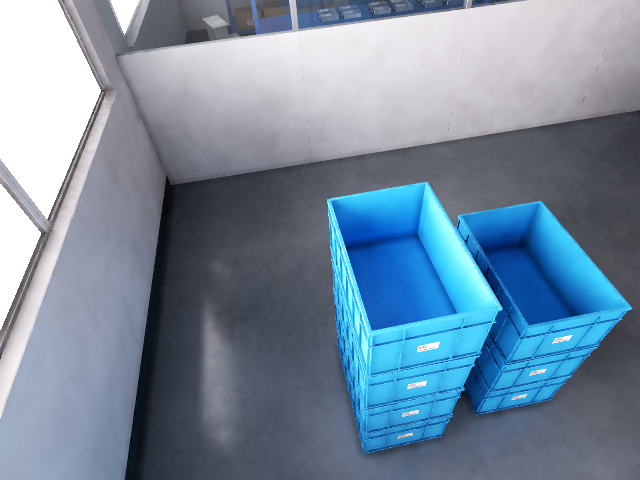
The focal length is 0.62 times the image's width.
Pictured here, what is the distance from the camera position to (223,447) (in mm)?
2017

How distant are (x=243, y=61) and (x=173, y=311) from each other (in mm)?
1784

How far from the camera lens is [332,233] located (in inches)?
64.99

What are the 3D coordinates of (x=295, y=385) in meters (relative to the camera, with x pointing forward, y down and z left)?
(2.210, 0.793, 0.134)

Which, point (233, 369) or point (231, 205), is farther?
point (231, 205)

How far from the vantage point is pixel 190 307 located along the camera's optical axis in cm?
260.8

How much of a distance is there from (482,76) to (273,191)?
1.933m

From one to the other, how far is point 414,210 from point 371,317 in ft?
1.582

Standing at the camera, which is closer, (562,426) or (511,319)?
(511,319)

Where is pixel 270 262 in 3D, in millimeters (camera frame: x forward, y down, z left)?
(2825, 157, 345)

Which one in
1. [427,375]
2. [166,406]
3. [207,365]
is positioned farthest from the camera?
[207,365]

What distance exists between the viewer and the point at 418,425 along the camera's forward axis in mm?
1819

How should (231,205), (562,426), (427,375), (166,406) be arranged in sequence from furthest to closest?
1. (231,205)
2. (166,406)
3. (562,426)
4. (427,375)

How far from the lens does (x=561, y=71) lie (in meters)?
3.372

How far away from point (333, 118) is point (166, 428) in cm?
248.3

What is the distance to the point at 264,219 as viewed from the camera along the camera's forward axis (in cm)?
312.8

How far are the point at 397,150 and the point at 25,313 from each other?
300.2cm

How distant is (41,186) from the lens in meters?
1.715

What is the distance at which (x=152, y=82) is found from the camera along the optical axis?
2.857m

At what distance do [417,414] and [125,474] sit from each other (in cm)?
136.4

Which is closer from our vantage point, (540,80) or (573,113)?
(540,80)

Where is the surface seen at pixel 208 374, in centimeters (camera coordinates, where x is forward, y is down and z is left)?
(228.6, 75.9, 62.9)

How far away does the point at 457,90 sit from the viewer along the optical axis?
3328mm
